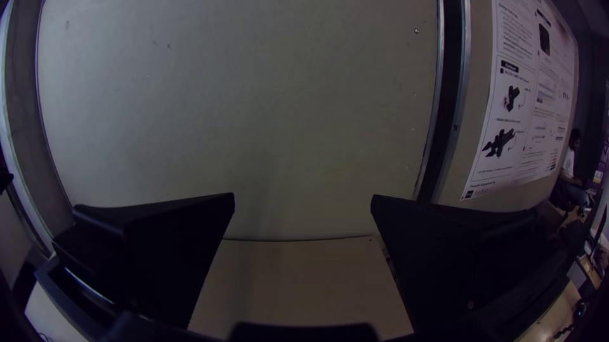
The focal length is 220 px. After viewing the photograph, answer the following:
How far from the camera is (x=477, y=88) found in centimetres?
45.7

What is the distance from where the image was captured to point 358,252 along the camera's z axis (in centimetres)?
56.1

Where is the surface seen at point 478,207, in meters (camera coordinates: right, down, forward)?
(0.702, 0.254, 0.638)

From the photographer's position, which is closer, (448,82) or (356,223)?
(448,82)

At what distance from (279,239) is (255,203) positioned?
150 mm

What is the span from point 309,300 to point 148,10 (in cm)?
81.4

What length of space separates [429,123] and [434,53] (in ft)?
0.61

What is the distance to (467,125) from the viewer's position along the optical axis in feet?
1.64

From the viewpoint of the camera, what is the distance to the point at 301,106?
0.48 meters

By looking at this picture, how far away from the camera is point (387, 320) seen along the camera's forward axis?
0.35 meters

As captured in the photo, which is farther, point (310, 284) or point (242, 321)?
point (310, 284)

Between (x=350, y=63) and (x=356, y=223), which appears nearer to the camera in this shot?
(x=350, y=63)

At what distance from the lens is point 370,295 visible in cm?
42.3

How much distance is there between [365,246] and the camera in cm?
57.9

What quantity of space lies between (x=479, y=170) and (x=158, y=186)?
103.7 cm

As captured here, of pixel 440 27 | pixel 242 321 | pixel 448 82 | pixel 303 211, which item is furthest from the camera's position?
pixel 303 211

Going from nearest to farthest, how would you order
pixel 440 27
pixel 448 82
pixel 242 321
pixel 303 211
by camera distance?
pixel 242 321, pixel 440 27, pixel 448 82, pixel 303 211

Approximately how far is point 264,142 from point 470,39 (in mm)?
609

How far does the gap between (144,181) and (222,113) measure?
0.36 m

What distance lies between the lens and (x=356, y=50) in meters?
0.44

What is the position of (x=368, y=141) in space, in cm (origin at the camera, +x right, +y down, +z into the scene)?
(15.9, -0.7, 52.0)

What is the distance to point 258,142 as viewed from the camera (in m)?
0.51

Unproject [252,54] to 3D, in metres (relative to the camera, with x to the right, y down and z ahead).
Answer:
(-0.111, -0.194, 0.435)
